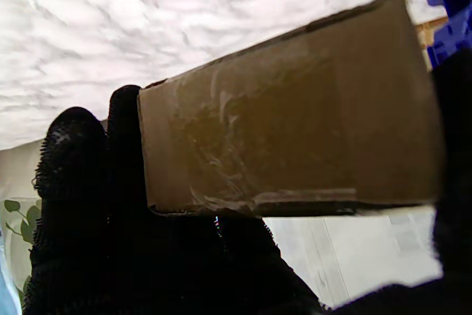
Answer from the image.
Q: I'm curious how wide the box is. I need it in centimetres. Round it.
A: 4 cm.
Q: depth of the box
I need it in centimetres. Round it.
A: 7 cm.
Q: What's the end-to-end length of the box? I need it in centimetres. Round it.
A: 8 cm.
